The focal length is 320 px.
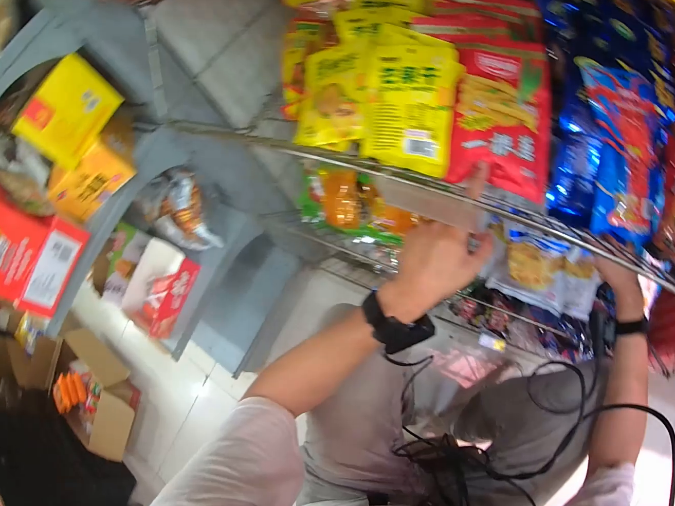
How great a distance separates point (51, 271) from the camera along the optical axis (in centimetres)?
32.1

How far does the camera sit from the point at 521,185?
32.9 cm

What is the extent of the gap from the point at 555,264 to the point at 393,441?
38.9 cm

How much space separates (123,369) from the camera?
1.113 meters

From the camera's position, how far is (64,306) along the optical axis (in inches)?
14.65

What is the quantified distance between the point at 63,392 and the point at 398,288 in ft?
4.640

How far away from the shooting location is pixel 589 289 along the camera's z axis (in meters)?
0.441

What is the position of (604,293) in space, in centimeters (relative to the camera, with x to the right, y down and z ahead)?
(62.4, 9.7, 53.4)

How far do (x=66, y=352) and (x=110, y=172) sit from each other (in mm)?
1254

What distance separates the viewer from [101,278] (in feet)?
2.084

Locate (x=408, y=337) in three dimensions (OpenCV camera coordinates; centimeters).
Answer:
(9.0, 10.6, 38.3)

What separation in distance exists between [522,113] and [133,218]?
0.822 m

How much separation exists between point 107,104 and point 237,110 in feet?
0.766

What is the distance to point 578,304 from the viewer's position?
18.12 inches

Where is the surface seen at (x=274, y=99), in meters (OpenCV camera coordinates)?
(-0.110, -0.277, 0.516)

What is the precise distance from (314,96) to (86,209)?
0.400 metres

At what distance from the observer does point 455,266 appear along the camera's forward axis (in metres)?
0.341

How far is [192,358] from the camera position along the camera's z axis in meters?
1.134

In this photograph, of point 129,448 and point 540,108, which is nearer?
point 540,108
